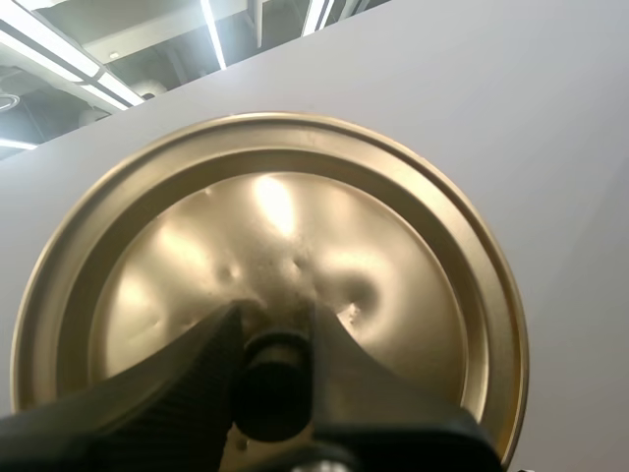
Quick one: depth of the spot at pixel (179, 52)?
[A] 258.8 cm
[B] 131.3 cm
A
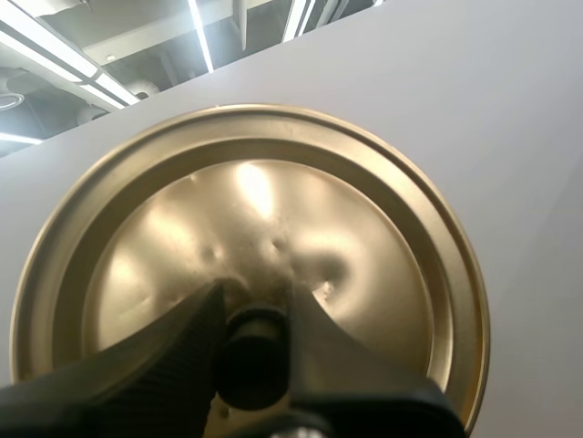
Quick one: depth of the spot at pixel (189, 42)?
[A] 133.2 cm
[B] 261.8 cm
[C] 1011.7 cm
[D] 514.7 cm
B
